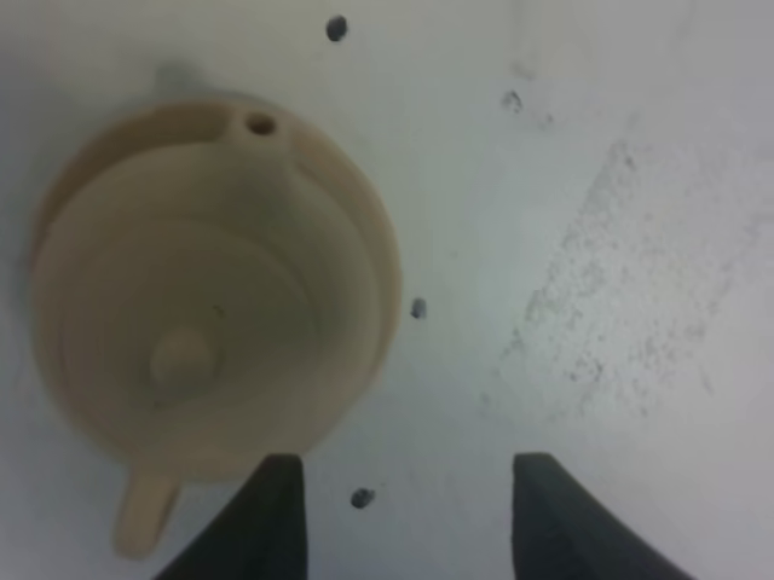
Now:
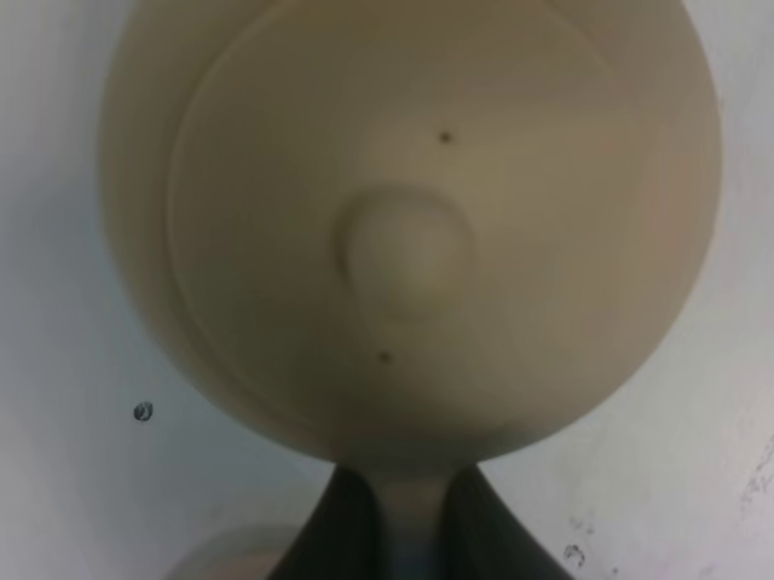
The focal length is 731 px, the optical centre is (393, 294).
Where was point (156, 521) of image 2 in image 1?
[85, 54]
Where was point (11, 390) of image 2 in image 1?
out of view
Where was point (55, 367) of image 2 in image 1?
out of view
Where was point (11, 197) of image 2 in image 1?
out of view
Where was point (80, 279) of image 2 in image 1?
out of view
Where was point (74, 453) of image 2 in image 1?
out of view
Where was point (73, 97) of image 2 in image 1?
out of view
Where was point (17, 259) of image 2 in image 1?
out of view
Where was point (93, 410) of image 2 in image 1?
out of view
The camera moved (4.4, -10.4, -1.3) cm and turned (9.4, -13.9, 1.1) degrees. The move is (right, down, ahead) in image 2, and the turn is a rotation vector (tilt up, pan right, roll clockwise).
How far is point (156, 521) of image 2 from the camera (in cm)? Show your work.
Same point in image 1: (85, 54)
Lens distortion: small
With the camera's turn undone = (85, 54) rotated by (-9.4, 13.9, -1.1) degrees = (283, 197)
Parallax in y = 197 - 521 = -324 px
Pixels from centre = 197 - 294 = -97 px
Depth = (focal length * move down - pixels from centre * move ahead) / parallax = (731 * (-10.4) - (-97) * (-1.3)) / (-324) = (-7602.4 - 126.1) / (-324) = -7728.5 / (-324) = 23.9 cm
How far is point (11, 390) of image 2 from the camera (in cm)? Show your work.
Same point in image 1: out of view, so can't triangulate
Estimated depth ≈ 24.7 cm
